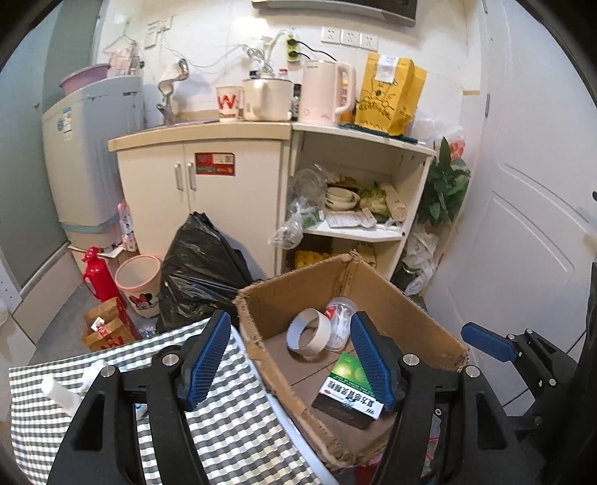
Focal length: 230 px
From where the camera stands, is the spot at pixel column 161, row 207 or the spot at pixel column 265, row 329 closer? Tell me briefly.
Closer: the spot at pixel column 265, row 329
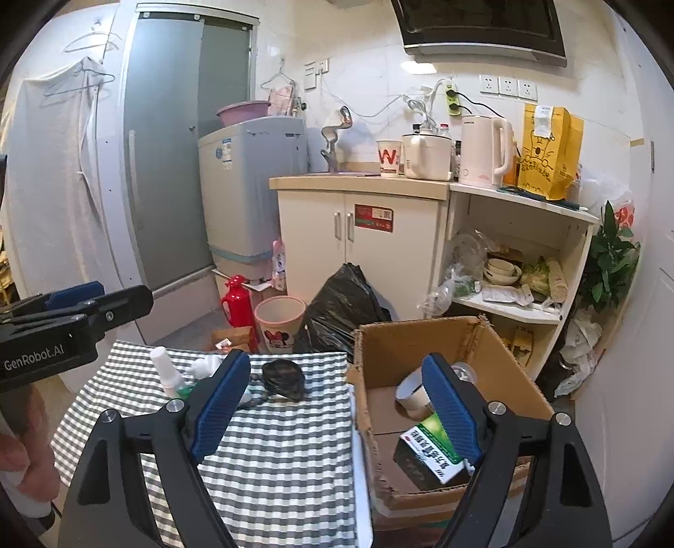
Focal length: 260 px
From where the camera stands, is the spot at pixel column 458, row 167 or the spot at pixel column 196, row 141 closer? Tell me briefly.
Closer: the spot at pixel column 458, row 167
